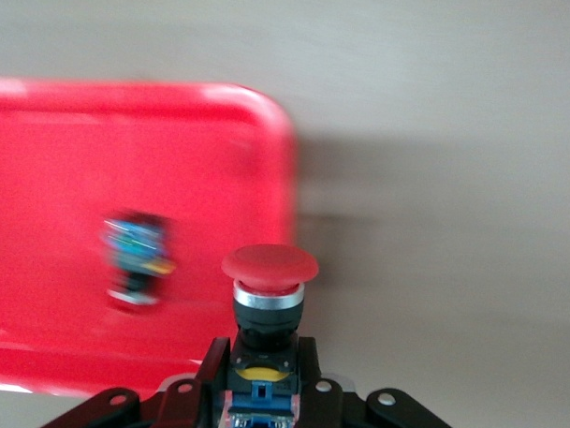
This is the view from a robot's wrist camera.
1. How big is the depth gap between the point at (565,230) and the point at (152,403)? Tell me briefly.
15 cm more distance.
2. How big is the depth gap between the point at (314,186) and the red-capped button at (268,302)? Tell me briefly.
14 cm more distance.
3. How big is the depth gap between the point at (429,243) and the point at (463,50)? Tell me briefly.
4 cm more distance.
